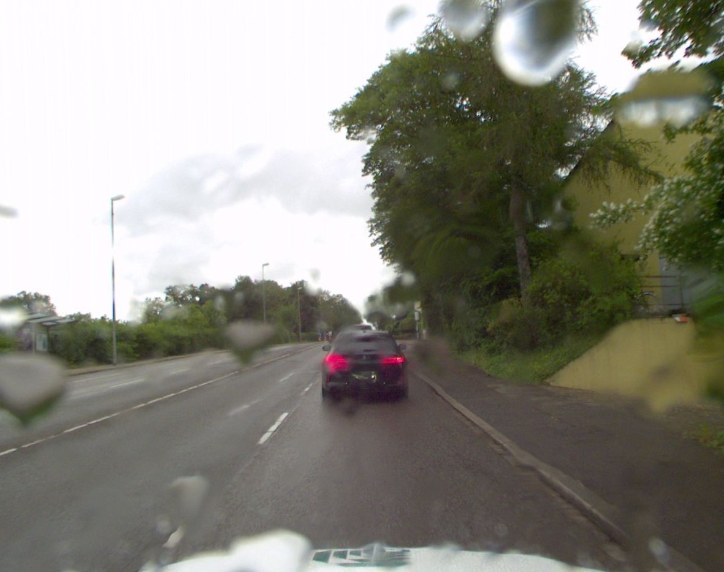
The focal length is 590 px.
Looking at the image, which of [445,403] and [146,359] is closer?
[445,403]

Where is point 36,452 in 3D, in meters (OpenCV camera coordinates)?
(-4.27, 2.17, 7.61)

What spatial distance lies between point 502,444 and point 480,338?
41.9 ft

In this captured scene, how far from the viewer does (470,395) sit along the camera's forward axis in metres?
12.5

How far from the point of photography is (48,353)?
3162 cm

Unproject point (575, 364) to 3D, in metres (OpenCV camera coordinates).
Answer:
(5.28, 1.94, 14.71)

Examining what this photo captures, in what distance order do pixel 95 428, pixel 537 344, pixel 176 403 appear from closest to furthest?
pixel 95 428
pixel 176 403
pixel 537 344

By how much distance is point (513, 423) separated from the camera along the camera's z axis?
8.84 metres

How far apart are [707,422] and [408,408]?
5.39 metres

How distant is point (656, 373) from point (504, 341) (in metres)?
5.14

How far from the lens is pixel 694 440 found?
6766mm

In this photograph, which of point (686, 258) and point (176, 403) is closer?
point (686, 258)

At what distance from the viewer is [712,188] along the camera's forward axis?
23.1ft

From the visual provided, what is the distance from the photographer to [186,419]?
34.3 feet

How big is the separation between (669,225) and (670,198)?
515 millimetres

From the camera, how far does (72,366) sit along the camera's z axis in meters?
32.7

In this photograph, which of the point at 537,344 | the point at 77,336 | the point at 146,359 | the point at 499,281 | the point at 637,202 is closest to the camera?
the point at 637,202

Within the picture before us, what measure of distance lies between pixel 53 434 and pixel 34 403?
21.6ft

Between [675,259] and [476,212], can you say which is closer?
[675,259]

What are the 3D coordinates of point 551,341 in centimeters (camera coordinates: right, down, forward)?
(499, 149, 1577)

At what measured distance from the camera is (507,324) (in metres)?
16.2

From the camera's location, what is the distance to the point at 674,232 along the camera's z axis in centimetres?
732

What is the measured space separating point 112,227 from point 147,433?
3081 centimetres
